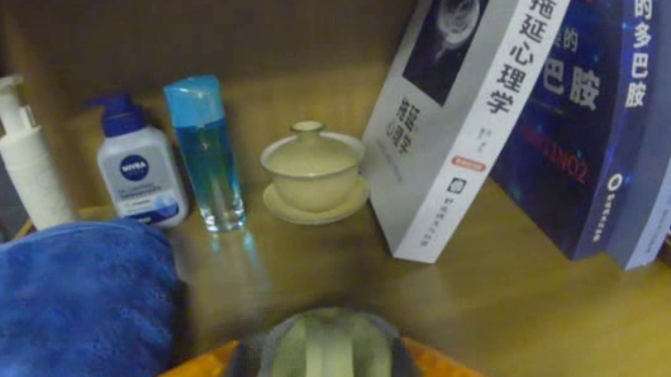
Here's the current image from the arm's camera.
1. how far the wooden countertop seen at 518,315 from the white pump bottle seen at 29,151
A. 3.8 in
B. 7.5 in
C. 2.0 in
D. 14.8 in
D
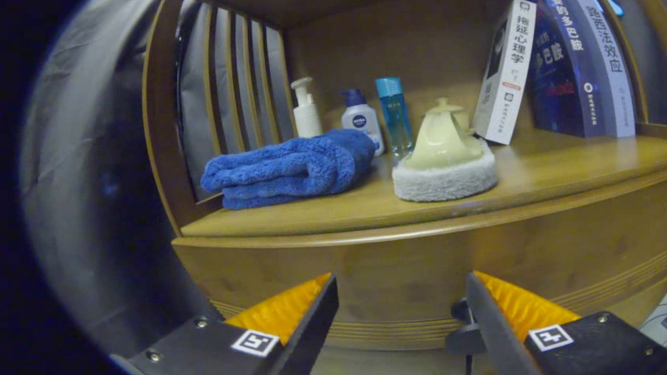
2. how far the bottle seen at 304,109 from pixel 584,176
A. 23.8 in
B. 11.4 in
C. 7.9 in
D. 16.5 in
D
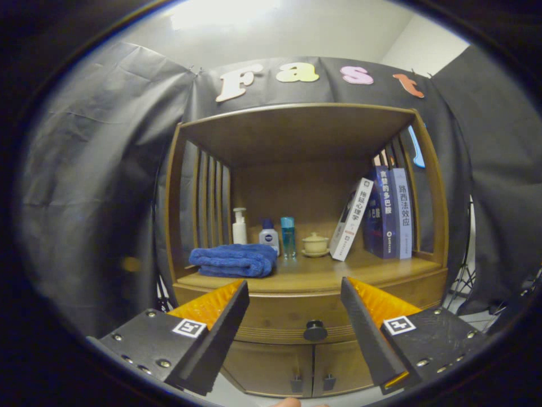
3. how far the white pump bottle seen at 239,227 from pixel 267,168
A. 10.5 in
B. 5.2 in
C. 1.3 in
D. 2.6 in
A
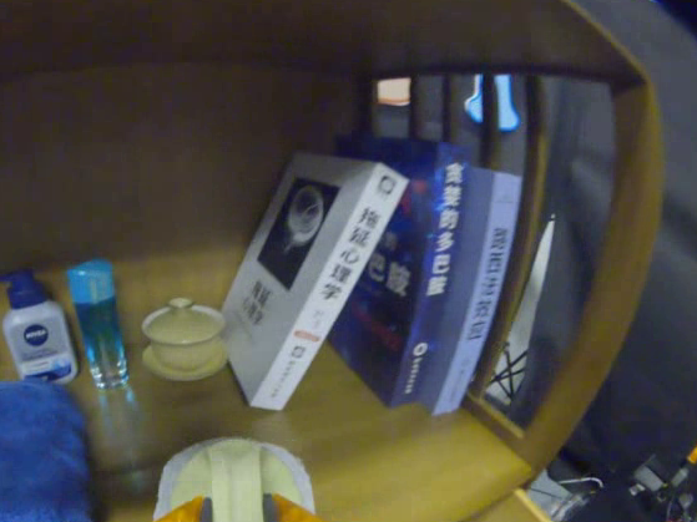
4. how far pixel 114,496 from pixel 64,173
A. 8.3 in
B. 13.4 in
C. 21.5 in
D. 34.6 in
B
